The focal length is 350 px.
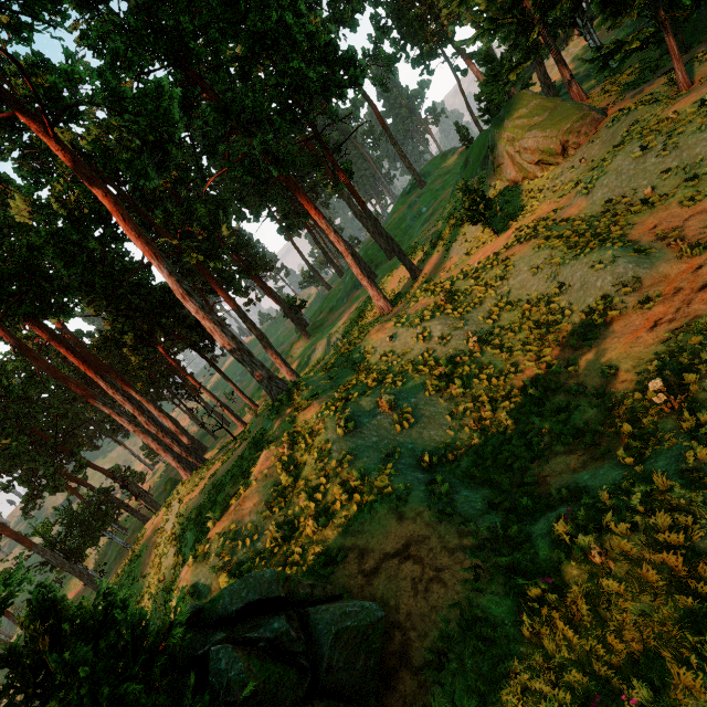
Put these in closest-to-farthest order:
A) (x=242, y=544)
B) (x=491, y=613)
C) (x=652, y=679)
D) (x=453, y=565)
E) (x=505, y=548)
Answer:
(x=652, y=679)
(x=491, y=613)
(x=505, y=548)
(x=453, y=565)
(x=242, y=544)

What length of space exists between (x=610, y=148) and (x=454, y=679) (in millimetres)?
18496

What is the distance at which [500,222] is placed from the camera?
67.0 feet

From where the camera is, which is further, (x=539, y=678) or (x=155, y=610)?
(x=155, y=610)

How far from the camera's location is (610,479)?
6.76 meters

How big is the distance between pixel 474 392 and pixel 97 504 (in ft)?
173

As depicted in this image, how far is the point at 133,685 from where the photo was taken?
3.15m

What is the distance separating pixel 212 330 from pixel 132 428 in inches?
468

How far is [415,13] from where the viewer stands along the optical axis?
43719 millimetres

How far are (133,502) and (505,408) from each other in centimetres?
7830

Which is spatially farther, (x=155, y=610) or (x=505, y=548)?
(x=155, y=610)

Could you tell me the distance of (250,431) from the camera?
2039cm

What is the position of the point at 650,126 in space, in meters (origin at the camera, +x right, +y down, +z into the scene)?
(11.41, -8.73, 13.59)

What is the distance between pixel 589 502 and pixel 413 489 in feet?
13.1

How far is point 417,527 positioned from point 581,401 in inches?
214

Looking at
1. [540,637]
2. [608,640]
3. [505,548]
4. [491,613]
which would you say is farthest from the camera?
[505,548]

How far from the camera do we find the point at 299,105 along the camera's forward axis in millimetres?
22922

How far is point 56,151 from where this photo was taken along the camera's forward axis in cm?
1299

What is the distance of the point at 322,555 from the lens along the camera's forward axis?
888 cm

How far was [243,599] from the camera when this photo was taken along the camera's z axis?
5.52 metres

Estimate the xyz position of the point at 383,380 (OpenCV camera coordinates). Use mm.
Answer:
(1196, 1066, 13922)

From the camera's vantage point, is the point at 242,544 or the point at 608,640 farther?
the point at 242,544

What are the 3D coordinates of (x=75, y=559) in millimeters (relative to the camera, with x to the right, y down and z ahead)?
(-31266, 23185, 39781)
